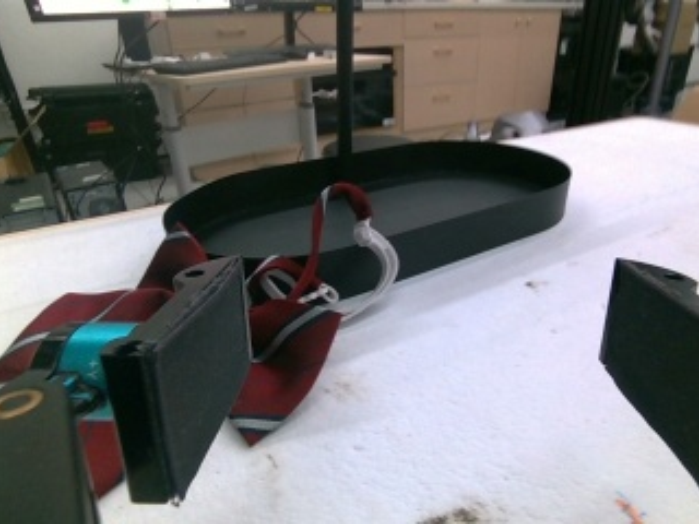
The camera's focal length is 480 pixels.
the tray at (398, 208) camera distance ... 0.4 m
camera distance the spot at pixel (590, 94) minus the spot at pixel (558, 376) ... 1.2 m
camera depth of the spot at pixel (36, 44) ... 2.5 m
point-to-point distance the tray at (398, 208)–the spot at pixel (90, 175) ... 1.5 m
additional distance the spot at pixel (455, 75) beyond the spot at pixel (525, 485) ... 2.9 m
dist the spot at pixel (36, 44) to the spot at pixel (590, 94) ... 2.7 m
